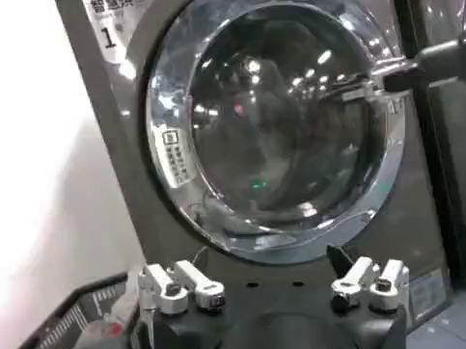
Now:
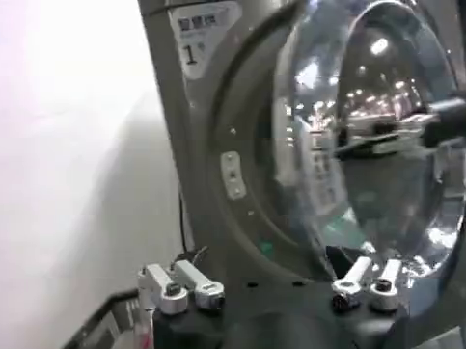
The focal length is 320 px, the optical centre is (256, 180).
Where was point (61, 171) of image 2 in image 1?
[11, 168]
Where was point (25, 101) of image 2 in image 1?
out of view
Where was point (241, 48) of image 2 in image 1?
[162, 28]
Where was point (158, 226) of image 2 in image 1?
[122, 215]
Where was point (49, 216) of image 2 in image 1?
[4, 215]
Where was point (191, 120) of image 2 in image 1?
[117, 106]
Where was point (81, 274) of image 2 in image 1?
[46, 270]
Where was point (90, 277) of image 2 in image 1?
[55, 272]
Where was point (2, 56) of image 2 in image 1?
out of view
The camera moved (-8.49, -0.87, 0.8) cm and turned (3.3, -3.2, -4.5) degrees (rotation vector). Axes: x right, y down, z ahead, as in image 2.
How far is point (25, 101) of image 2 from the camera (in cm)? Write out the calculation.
Same point in image 1: out of view, so can't triangulate
Depth by eye ≈ 113.6 cm
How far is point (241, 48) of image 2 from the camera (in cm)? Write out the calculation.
Same point in image 1: (162, 28)
Lens distortion: small
With the camera's turn undone = (162, 28) rotated by (-3.3, 3.2, 4.5) degrees = (194, 46)
Shift in x = 194 - 241 = -47 px
Pixels from centre = 194 - 256 = -62 px
Depth = (focal length · move right - pixels from centre · move ahead) / shift = (320 · (-8.49) - (-62) · 0.8) / (-47) = (-2716.8 - (-49.6)) / (-47) = -2667.2 / (-47) = 56.7 cm
